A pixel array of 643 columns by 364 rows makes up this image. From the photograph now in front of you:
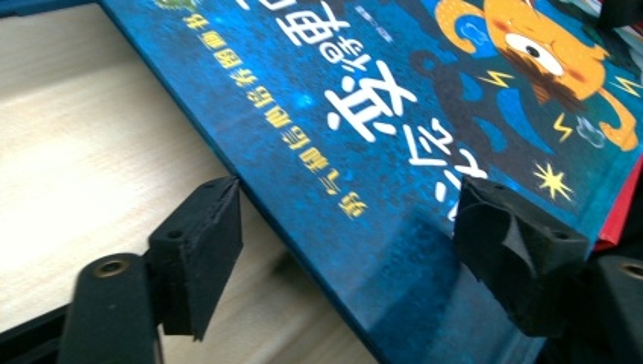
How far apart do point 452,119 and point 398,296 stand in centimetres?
10.8

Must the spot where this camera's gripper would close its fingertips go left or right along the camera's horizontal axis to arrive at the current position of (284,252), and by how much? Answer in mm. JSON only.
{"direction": "left", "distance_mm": 25}

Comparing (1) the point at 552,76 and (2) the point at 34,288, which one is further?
(1) the point at 552,76

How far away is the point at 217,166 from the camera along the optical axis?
14.4cm

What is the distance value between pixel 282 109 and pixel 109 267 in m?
0.086

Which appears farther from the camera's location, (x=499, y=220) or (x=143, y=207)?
(x=143, y=207)

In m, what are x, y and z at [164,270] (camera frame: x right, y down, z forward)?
(-0.031, 0.017, 0.064)

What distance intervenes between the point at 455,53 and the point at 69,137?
0.203 meters

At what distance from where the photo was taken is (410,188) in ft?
0.419

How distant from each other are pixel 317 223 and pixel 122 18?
0.379 feet

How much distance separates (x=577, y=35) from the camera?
0.816 ft

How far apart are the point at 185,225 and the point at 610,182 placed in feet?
0.704

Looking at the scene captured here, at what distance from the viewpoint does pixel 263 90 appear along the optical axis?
13.4 cm

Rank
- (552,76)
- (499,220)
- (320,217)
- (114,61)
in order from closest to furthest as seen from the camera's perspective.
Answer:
(499,220) < (320,217) < (114,61) < (552,76)

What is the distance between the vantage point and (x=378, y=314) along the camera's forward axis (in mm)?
91

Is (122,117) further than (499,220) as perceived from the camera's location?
Yes

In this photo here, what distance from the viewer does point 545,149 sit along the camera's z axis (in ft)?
0.581

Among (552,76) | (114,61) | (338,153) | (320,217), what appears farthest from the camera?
(552,76)

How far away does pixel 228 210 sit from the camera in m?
0.084

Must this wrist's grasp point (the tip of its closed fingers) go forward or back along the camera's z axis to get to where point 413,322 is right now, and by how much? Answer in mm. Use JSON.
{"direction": "back", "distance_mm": 21}

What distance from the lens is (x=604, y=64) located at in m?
0.238

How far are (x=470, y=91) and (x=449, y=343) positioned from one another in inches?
5.56

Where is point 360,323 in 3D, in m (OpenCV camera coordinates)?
(0.010, 0.038, 0.088)

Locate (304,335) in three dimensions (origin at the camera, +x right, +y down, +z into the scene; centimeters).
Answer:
(-0.6, 5.7, 12.1)

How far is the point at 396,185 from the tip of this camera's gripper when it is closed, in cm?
2.4

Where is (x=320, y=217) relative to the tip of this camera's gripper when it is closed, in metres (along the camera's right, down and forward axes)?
(-0.010, 0.003, -0.012)

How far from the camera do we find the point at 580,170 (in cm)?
17.6
